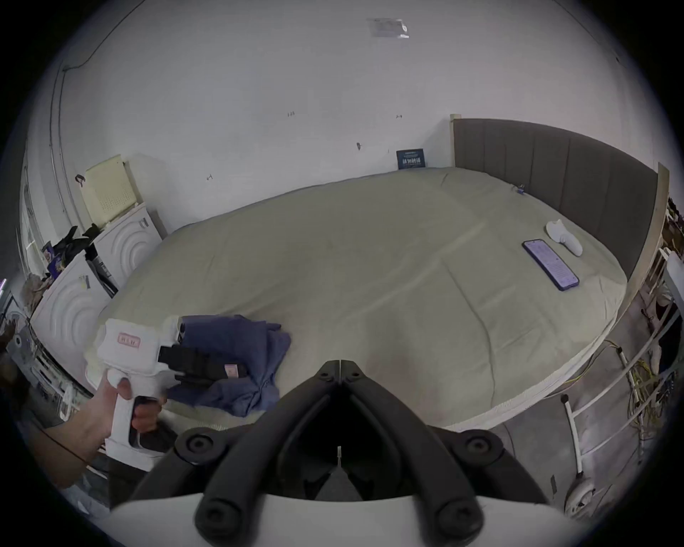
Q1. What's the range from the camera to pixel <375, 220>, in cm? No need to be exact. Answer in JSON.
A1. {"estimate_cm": 56}

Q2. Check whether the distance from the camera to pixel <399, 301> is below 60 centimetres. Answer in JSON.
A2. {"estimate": true}

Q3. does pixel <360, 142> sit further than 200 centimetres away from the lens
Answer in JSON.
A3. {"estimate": false}

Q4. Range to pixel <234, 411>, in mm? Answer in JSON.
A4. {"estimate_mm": 204}

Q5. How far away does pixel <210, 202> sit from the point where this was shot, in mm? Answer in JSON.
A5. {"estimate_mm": 1167}

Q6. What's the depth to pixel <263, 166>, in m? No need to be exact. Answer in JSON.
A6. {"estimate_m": 1.07}

